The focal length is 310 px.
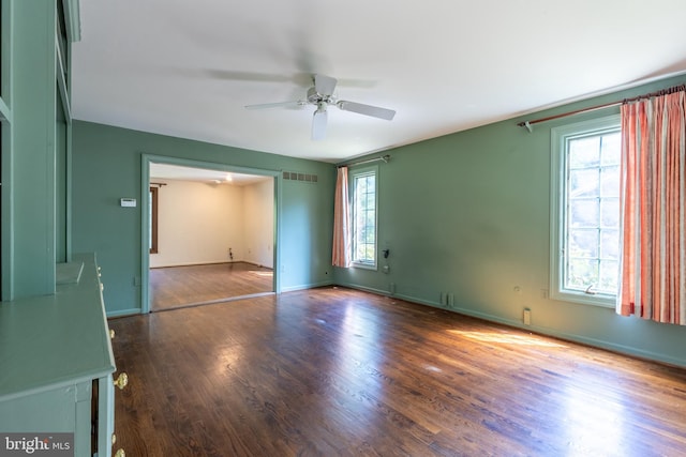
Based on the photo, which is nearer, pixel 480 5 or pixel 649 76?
pixel 480 5

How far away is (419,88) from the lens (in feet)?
9.72

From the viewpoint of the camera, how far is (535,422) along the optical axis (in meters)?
1.98

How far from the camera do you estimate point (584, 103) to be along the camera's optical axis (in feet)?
10.6

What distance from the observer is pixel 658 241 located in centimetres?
273

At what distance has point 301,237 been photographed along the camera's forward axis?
19.6ft

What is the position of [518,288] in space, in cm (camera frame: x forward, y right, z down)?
(375, 209, 72)

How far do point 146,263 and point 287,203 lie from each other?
7.92 ft

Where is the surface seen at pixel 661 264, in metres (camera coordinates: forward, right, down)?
(2.71, 2.75, 0.31)

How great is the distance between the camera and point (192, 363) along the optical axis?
9.12 ft

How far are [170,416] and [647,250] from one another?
4018mm

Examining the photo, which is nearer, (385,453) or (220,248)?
(385,453)

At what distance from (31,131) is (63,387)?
37.7 inches

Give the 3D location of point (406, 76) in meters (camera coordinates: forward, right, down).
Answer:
(2.73, 0.55, -1.32)

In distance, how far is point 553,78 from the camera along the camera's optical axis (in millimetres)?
2789

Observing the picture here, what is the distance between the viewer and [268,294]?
5504 millimetres

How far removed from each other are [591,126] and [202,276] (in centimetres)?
739

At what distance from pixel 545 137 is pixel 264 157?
4.13 m

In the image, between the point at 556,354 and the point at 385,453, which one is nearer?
the point at 385,453

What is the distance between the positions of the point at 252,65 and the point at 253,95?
0.58 metres

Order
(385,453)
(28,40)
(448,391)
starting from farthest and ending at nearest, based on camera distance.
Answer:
(448,391) > (385,453) > (28,40)

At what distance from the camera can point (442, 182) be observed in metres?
4.58

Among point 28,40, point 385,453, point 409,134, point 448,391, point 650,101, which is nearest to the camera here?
point 28,40
